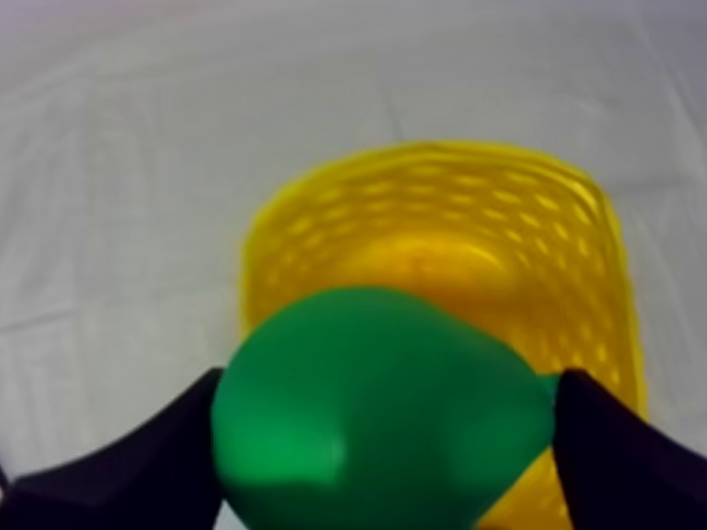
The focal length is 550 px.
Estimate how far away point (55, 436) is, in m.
0.295
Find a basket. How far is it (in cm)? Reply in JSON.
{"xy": [577, 269], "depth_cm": 29.3}
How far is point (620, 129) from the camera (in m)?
0.386
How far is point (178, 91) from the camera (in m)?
0.367
